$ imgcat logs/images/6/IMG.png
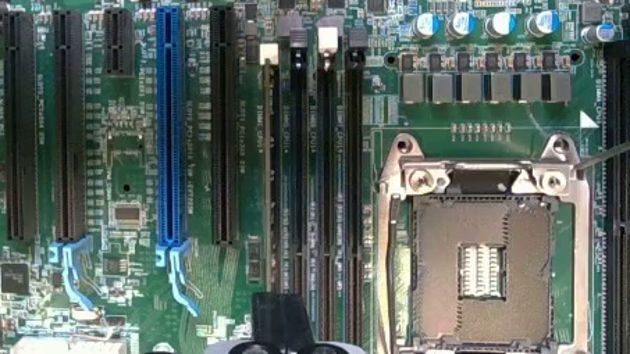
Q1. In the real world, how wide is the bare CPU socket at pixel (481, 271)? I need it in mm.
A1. That'd be about 49 mm.

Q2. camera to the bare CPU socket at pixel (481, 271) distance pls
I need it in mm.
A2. The depth is 204 mm.

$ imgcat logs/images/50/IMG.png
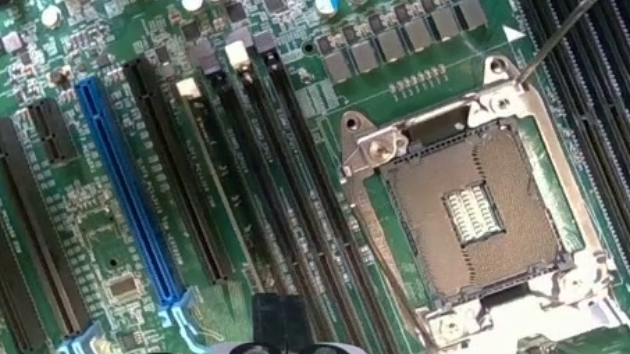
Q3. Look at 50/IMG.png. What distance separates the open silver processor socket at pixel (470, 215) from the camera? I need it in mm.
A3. Approximately 202 mm.

